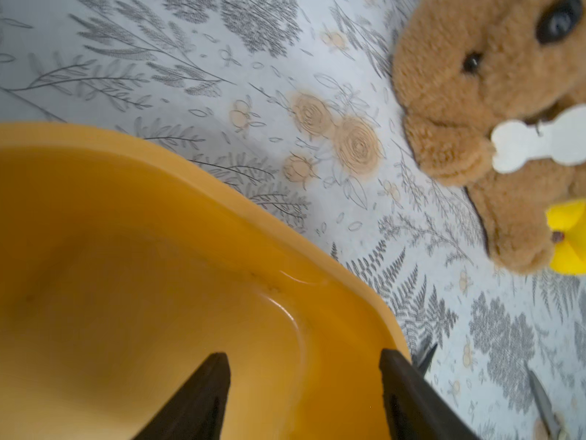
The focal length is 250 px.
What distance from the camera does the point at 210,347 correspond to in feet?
0.393

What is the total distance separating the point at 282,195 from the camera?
0.154 m

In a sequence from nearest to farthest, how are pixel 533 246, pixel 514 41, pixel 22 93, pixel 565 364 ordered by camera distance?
pixel 22 93 → pixel 514 41 → pixel 533 246 → pixel 565 364

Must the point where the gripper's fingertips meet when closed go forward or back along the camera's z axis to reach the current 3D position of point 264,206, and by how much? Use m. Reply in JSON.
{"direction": "forward", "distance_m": 0.053}

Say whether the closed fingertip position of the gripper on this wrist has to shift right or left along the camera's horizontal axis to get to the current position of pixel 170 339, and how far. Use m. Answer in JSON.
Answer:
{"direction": "left", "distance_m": 0.058}

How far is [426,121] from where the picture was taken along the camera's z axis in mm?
188

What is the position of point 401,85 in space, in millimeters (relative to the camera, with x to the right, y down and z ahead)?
(86, -98, 192)

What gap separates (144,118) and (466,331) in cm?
28.4

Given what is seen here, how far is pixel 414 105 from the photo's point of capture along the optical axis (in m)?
0.191

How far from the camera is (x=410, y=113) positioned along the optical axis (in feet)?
0.655

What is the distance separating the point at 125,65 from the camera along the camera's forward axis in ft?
0.410

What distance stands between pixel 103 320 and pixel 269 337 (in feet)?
0.241

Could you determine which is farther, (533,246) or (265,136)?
(533,246)

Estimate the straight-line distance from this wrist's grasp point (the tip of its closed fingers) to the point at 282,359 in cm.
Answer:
4.2

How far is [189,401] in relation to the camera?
0.070 meters

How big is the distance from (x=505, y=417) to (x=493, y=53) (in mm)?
293

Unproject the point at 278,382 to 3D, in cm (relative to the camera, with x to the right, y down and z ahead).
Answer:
(-0.8, 8.0, 13.1)

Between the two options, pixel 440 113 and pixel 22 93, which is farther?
pixel 440 113

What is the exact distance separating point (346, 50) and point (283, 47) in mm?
56

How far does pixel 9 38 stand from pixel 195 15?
82mm

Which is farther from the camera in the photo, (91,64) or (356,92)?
(356,92)

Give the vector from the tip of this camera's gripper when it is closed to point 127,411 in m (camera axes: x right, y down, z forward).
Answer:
(-0.072, 0.023, 0.009)

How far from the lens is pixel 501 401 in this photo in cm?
22.7

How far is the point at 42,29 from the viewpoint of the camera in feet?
0.370

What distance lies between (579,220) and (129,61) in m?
0.424

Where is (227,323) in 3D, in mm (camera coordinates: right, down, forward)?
(-32, 48, 123)

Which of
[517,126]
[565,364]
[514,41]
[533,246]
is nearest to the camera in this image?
[514,41]
